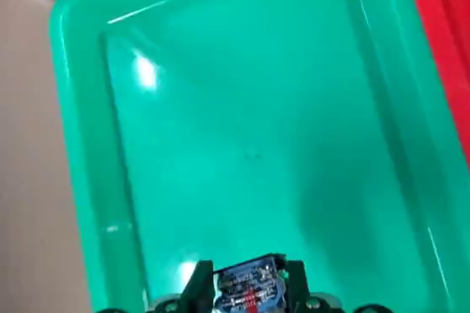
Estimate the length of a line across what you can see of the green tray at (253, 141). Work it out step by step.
Physical size ≈ 27.3 cm
Opposite edges: (68, 158), (464, 158)
Apparent size = 464 - 68 = 396 px
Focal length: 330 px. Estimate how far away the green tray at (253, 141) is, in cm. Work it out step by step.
Depth = focal length · physical size / apparent size = 330 · 27.3 / 396 = 22.8 cm
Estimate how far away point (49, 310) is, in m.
0.270
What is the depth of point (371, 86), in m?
0.232
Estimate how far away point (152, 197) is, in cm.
25.8
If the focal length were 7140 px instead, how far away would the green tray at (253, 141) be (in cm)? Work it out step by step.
Depth = focal length · physical size / apparent size = 7140 · 27.3 / 396 = 492.2 cm
